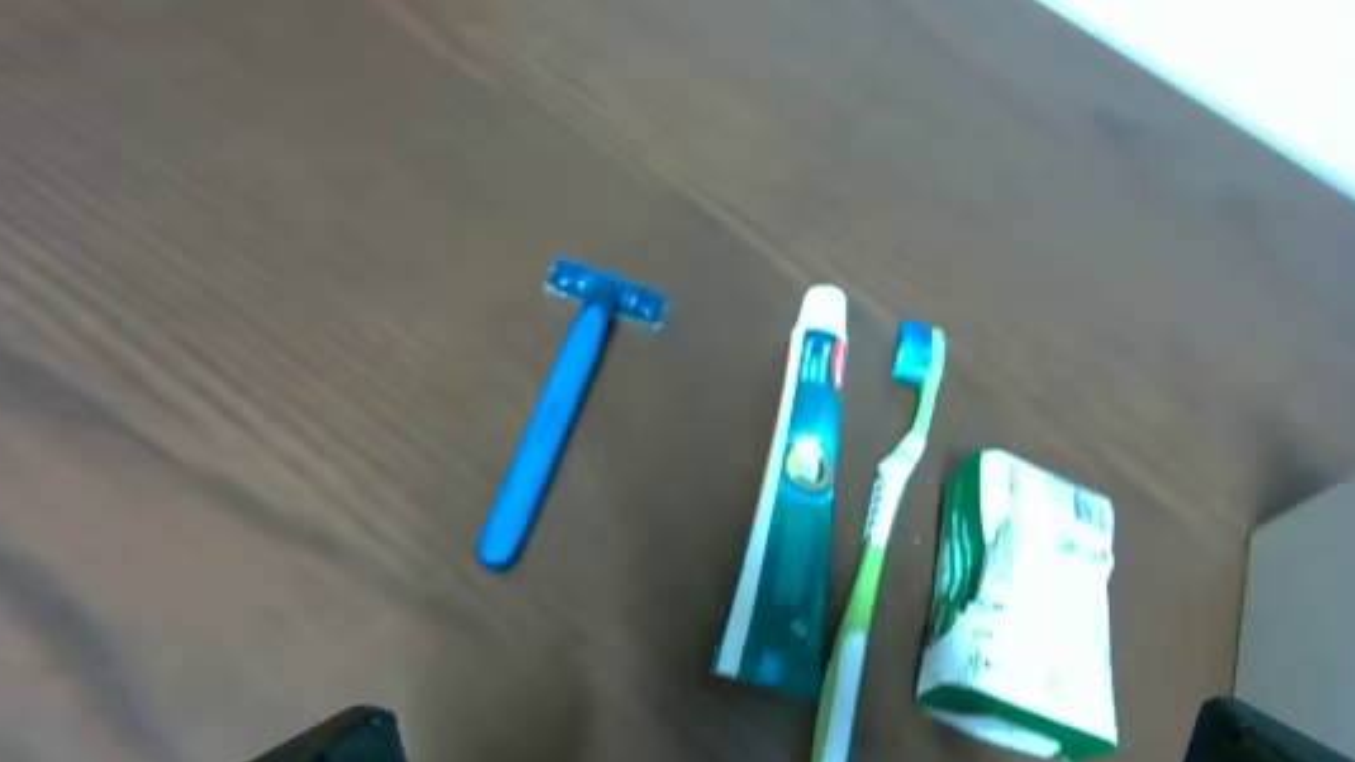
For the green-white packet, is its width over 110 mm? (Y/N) N
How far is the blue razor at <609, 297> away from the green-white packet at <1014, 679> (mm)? 180 mm
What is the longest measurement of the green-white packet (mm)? 88 mm
